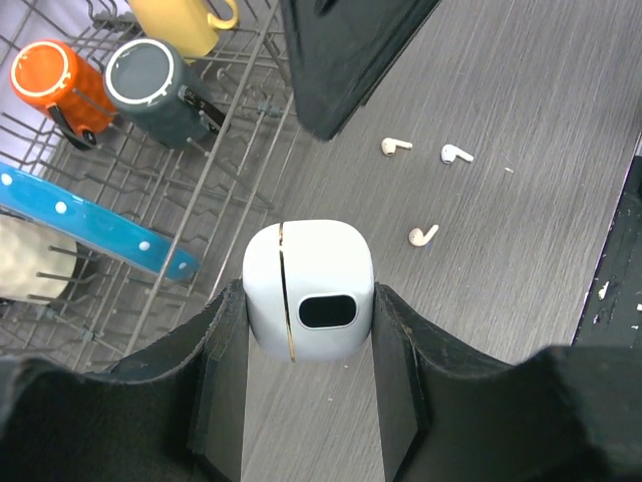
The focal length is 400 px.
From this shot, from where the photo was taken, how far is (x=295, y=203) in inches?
17.51

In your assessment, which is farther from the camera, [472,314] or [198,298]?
[198,298]

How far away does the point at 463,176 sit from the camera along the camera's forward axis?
1.302 ft

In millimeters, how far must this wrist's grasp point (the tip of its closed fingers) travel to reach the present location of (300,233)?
30

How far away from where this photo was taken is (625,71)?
1.240 ft

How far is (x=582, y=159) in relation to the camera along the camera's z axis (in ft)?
1.21

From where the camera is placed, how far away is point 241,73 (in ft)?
1.65

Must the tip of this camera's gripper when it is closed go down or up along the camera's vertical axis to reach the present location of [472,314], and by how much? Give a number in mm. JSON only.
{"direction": "down", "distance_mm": 48}

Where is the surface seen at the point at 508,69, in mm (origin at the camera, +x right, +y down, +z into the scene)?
(197, -183, 413)

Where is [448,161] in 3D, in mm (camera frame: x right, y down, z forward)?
(130, -84, 402)

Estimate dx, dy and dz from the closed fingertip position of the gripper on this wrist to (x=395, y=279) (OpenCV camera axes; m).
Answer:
(0.076, 0.018, 0.240)

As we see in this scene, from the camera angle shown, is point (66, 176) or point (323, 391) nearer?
point (323, 391)

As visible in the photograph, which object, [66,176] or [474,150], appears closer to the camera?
[474,150]

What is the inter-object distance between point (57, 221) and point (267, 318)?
8.22 inches

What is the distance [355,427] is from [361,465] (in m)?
0.03

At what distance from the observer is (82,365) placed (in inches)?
18.28

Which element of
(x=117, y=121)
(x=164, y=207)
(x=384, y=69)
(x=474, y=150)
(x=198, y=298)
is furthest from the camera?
(x=117, y=121)

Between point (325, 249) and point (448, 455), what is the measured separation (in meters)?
0.07

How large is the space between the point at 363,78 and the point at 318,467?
35.9cm

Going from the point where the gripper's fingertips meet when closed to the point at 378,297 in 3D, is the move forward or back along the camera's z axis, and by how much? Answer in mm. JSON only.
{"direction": "back", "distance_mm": 24}

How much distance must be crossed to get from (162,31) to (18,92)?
18.1 cm

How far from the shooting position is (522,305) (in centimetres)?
35.0

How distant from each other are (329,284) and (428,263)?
0.28 meters

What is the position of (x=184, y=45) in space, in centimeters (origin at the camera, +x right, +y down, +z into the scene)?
(-16.1, -23.1, 45.7)

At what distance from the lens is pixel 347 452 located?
14.18 inches

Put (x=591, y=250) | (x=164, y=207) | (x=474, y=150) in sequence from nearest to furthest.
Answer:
(x=591, y=250) < (x=474, y=150) < (x=164, y=207)

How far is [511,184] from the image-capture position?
0.38m
